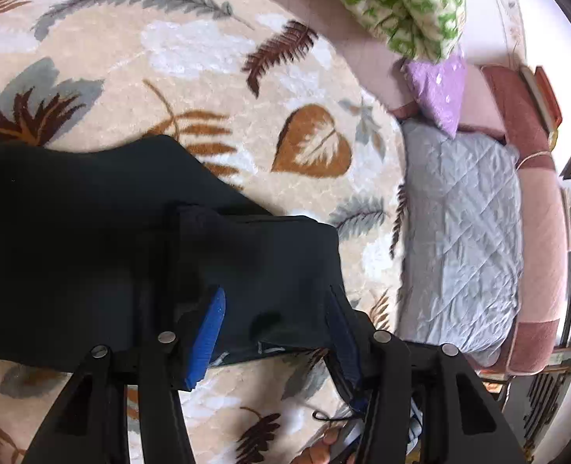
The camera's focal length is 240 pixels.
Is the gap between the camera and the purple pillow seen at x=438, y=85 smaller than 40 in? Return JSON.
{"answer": true}
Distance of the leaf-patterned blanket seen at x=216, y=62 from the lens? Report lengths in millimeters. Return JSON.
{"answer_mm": 189}
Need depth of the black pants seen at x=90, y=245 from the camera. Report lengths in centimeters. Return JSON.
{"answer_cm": 10.9}
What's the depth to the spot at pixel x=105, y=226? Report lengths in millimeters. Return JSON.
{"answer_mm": 116}
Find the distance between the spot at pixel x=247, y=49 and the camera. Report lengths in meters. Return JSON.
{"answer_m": 0.218}
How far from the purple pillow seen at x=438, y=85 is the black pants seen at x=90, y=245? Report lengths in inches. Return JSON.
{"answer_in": 25.1}
